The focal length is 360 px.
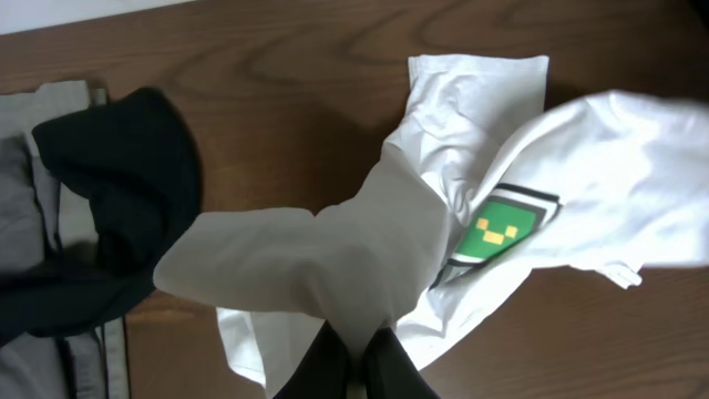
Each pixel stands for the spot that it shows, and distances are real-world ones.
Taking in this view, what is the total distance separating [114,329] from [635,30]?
661 mm

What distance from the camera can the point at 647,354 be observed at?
1.152ft

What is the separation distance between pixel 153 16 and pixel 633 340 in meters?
0.626

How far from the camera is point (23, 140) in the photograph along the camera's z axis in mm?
350

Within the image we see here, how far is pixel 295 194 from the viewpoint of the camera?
375mm

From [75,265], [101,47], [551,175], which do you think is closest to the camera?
[551,175]

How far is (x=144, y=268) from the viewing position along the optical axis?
325mm

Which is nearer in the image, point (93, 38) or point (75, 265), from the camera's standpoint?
point (75, 265)

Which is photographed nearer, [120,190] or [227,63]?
[120,190]

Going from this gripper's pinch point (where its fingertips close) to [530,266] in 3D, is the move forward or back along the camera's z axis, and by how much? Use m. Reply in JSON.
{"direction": "forward", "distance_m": 0.213}

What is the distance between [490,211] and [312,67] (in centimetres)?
25.2

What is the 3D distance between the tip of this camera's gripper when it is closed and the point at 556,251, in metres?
0.267

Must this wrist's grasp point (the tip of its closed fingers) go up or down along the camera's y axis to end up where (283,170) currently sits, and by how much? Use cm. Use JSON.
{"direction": "up", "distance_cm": 6.5}

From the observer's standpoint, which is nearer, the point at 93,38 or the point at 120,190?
the point at 120,190

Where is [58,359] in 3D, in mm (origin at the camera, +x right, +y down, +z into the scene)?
(-256, 137, 305)

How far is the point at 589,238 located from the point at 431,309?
0.146 metres

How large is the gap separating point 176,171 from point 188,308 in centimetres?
13.6

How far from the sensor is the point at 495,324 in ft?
1.156

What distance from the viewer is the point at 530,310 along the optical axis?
14.04 inches

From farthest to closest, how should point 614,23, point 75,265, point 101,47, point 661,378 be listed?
1. point 614,23
2. point 101,47
3. point 661,378
4. point 75,265

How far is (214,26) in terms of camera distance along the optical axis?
0.416 meters

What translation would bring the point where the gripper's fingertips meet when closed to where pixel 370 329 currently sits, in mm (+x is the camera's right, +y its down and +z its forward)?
(4, -5, -17)

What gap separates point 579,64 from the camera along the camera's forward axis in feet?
1.383

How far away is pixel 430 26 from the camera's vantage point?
0.426 metres

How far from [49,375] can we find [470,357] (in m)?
0.372

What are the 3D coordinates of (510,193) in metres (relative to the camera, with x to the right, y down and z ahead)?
(0.125, -0.005, 0.294)

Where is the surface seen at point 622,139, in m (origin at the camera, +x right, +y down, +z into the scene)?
(0.209, -0.048, 0.281)
